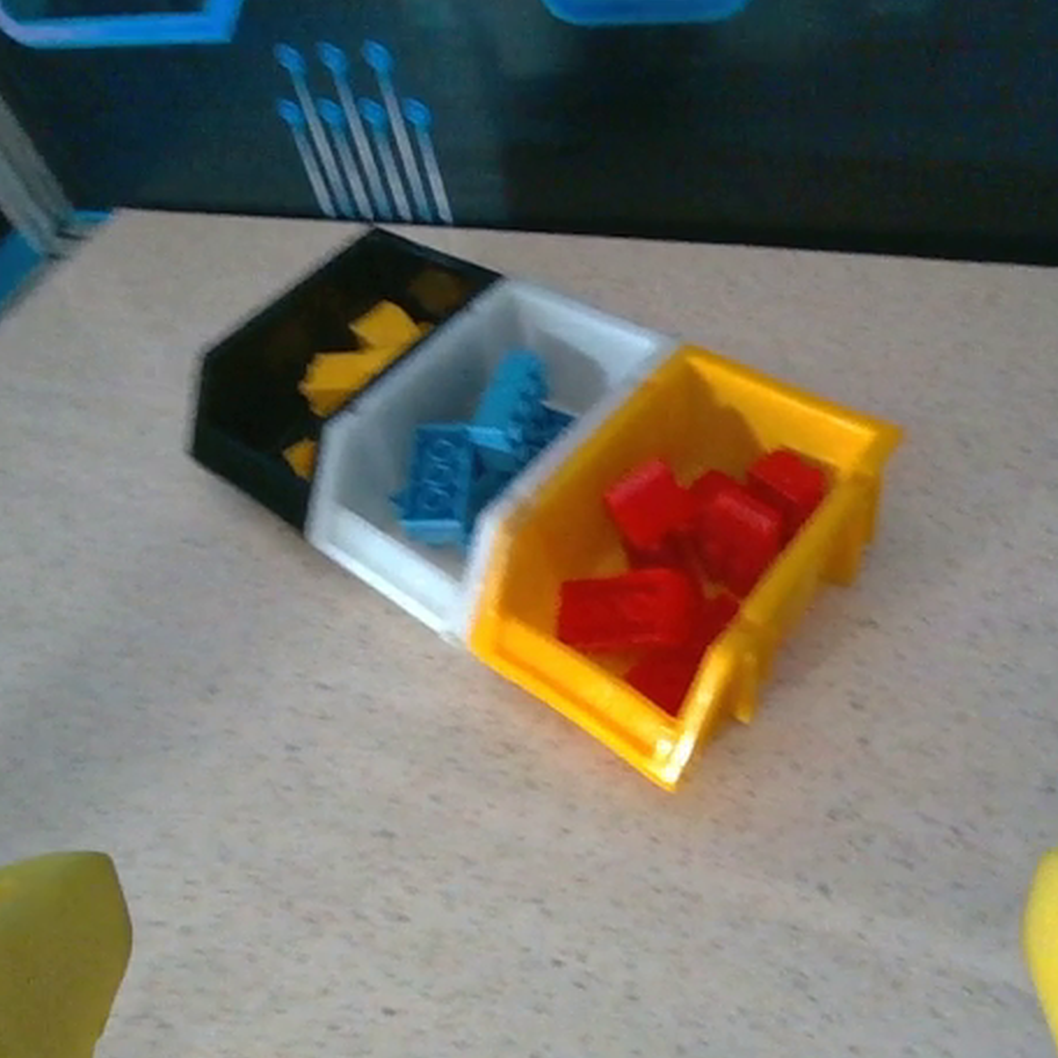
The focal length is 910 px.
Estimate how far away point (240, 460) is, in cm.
51.7
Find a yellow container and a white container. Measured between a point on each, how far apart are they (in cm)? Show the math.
Yellow container: pixel (706, 411), depth ≈ 45.9 cm
White container: pixel (597, 353), depth ≈ 49.1 cm
Difference in the image plane ≈ 6.5 cm
Depth difference = 49.1 - 45.9 = 3.2 cm
Distance = √(difference in the image plane² + depth difference²) = √(6.5² + 3.2²) = 7.2 cm
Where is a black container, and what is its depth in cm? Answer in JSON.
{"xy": [254, 411], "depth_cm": 55.9}
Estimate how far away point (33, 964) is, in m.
0.079
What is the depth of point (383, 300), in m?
0.596
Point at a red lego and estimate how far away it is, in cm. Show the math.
Pixel: (634, 609)
Edges: (558, 616), (697, 604)
Size in the image = √((697 - 558)² + (616 - 604)²) = 140 px
Actual size ≈ 6.6 cm
Depth = focal length · actual size / size in the image = 910 · 6.6 / 140 = 42.9 cm
